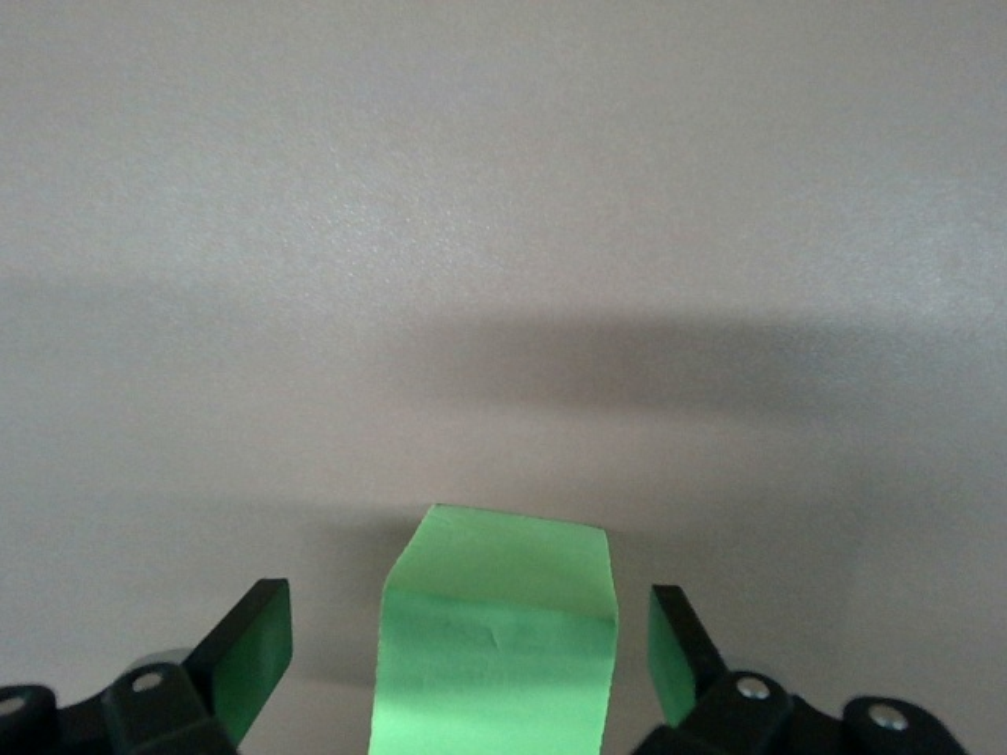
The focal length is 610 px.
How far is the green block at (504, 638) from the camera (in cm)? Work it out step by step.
Real size ~ 5.9 cm
Opposite edges: (381, 627), (613, 648)
Size in pixels = sqrt((613 - 381)**2 + (648 - 627)**2) = 233 px
Distance = focal length * real size / size in pixels = 610 * 5.9 / 233 = 15.4 cm
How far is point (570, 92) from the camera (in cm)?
19.1
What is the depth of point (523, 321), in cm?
20.1
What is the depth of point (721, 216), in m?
0.194
